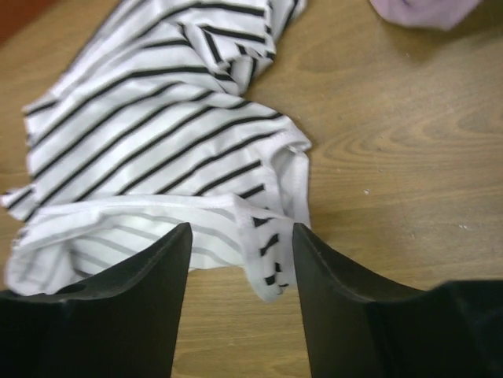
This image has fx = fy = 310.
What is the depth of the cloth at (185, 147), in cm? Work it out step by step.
Actual size ~ 22.3 cm
Endpoints: (28, 145), (305, 150)
Size in the image = sqrt((305 - 28)**2 + (150 - 145)**2) = 277 px
Depth = focal length * actual size / size in the image = 310 * 22.3 / 277 = 25.0 cm
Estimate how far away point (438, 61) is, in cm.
20.1
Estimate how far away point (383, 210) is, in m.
0.22
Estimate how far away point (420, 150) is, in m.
0.21
